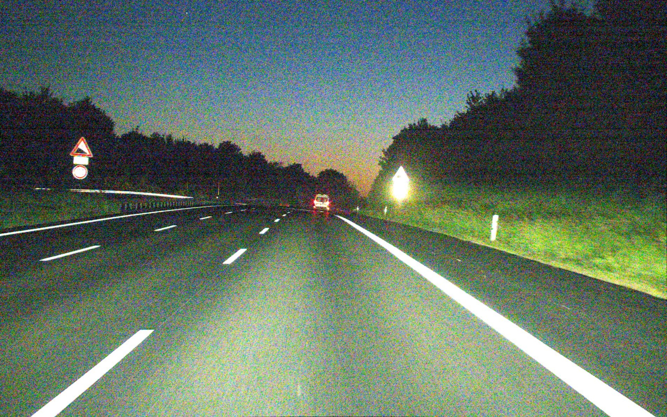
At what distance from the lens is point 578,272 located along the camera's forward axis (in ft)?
76.7

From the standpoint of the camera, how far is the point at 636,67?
124 ft

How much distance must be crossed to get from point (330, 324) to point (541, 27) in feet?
169

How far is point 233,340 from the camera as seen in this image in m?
11.9

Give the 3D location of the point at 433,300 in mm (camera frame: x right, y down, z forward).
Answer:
(1438, 1344, 16801)

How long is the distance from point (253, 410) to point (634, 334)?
5.89 meters

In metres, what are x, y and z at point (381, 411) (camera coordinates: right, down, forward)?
(0.34, 1.41, 8.15)

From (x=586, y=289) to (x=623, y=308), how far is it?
301 centimetres

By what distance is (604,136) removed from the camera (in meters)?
37.0

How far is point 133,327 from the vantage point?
43.3 ft

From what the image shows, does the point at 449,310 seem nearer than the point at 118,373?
No

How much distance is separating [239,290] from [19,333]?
578cm

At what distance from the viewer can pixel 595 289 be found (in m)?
18.8

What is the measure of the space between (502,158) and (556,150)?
10.8 m

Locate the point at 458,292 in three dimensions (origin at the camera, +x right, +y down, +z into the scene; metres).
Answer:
(1.93, 1.32, 18.04)

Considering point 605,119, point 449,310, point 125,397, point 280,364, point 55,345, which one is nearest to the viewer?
point 125,397

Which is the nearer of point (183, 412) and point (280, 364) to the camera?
point (183, 412)

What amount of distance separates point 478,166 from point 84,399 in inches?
2213

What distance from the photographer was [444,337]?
40.7 ft

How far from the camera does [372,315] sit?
14.6 m

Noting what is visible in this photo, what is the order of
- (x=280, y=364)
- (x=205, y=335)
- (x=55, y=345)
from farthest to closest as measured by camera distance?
(x=205, y=335)
(x=55, y=345)
(x=280, y=364)

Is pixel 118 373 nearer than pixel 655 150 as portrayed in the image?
Yes

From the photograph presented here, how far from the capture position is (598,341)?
1214cm
